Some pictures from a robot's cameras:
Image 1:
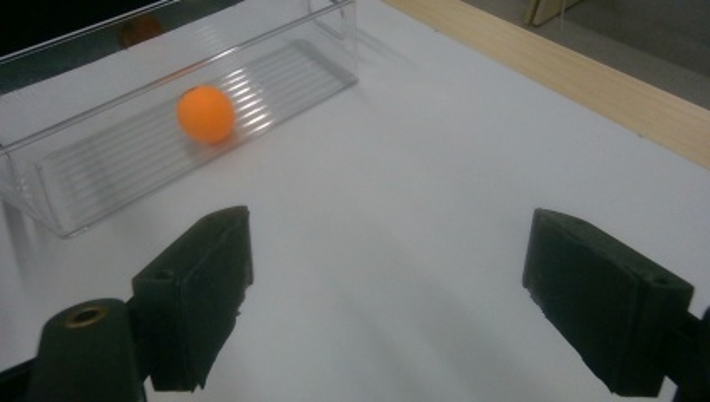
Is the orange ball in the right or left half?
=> left
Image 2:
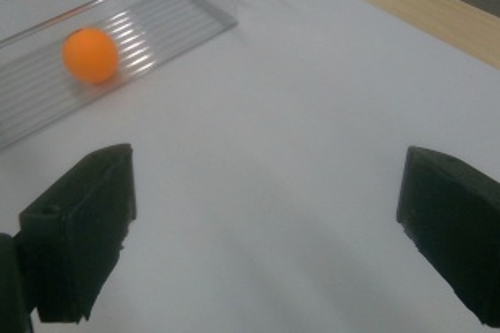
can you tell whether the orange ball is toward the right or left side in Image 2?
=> left
